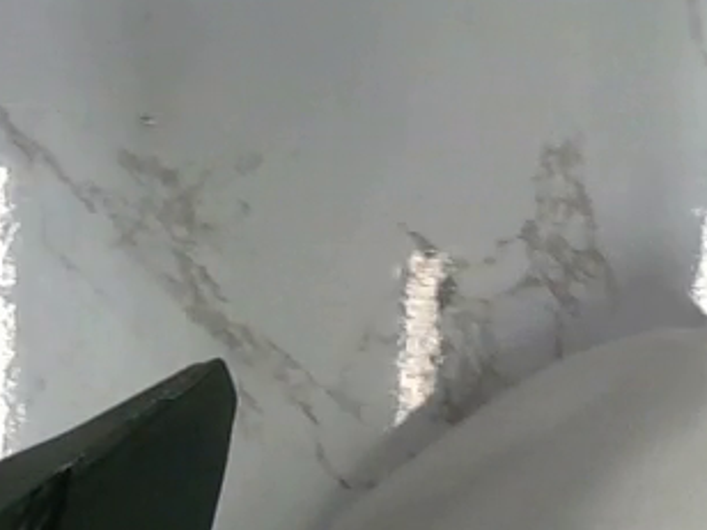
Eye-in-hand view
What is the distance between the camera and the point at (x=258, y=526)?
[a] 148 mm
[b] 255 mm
b
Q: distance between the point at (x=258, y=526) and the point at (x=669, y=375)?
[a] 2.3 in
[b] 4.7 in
b
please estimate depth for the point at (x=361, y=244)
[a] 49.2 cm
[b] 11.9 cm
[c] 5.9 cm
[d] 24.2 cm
d
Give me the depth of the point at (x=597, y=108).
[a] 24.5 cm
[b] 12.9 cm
a
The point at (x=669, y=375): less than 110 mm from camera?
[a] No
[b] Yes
a
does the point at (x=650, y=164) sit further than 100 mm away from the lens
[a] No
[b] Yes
b
